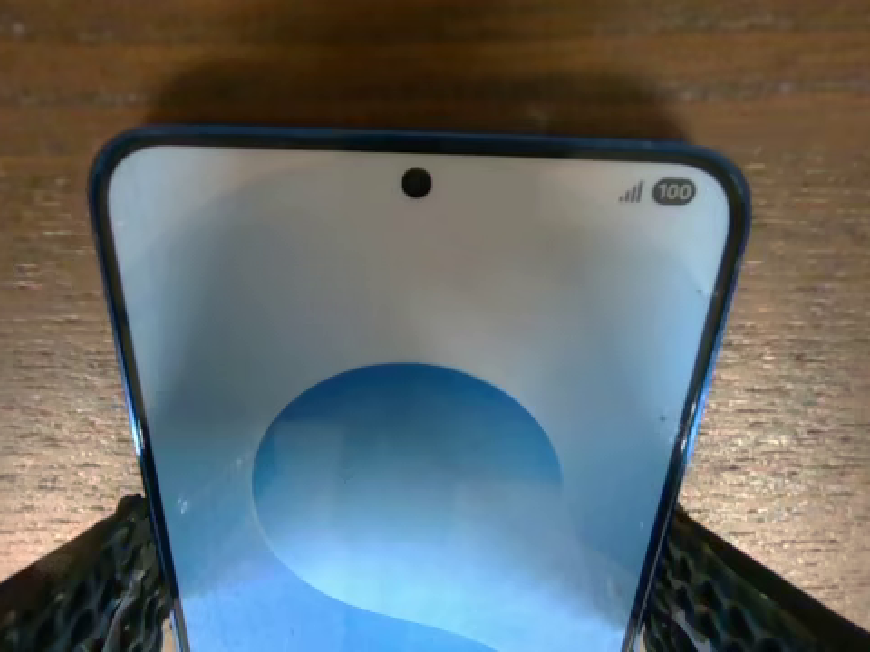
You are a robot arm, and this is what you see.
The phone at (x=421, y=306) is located 0.046 m from the end effector's fingertips.
